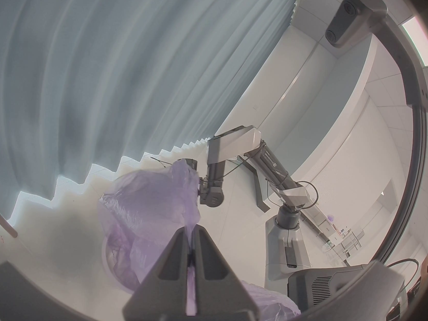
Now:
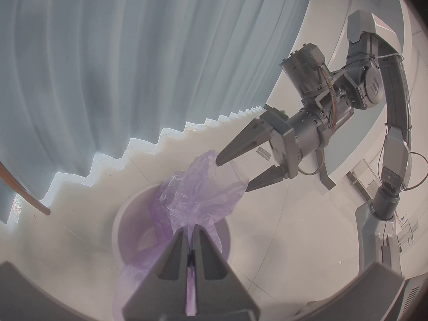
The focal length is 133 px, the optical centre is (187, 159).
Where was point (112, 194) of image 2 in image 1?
[75, 218]
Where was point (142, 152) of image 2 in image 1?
[101, 177]
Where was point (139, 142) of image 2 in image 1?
[99, 169]
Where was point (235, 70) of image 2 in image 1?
[192, 111]
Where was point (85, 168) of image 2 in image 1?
[51, 192]
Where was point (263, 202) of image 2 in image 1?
[205, 224]
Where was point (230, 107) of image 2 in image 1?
[183, 139]
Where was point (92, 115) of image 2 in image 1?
[64, 143]
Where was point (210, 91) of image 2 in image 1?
[168, 128]
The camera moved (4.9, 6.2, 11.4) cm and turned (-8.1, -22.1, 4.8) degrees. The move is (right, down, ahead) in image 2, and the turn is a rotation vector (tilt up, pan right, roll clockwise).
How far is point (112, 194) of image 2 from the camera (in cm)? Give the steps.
In image 1: (75, 218)
Lens distortion: too large to triangulate
Depth by eye ≈ 45.9 cm
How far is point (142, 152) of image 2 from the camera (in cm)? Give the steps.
In image 1: (101, 177)
Lens distortion: too large to triangulate
Depth by eye ≈ 64.4 cm
